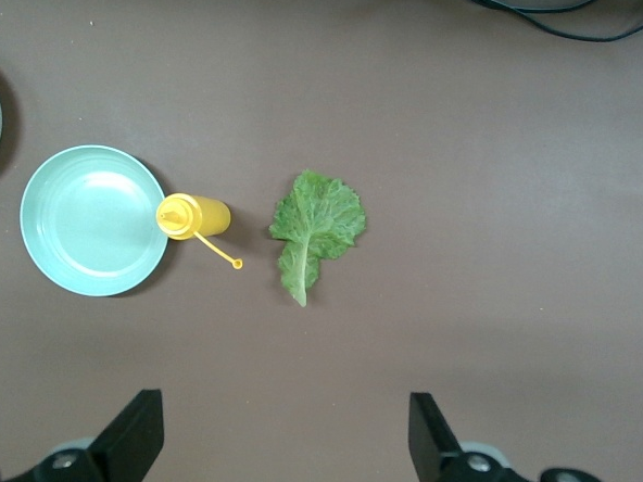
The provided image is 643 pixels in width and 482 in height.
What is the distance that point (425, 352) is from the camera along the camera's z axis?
22.89 inches

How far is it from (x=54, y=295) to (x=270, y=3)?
49.7 centimetres

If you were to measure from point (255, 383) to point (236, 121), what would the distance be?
14.29 inches

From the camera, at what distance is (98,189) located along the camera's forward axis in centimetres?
56.4

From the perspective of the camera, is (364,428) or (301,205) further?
(364,428)

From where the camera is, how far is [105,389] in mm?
587

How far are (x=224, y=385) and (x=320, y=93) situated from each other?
1.389 feet

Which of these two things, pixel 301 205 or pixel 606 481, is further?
pixel 606 481

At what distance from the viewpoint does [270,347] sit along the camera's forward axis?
0.582m

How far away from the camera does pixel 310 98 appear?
56.2cm

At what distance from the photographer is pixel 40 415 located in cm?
59.0

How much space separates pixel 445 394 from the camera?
58.5cm

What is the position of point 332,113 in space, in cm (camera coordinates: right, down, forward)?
(1.5, -17.0, 56.3)

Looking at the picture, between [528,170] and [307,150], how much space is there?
29.7cm

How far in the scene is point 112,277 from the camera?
565 millimetres

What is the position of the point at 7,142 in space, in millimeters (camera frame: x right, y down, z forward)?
(-429, -134, 567)
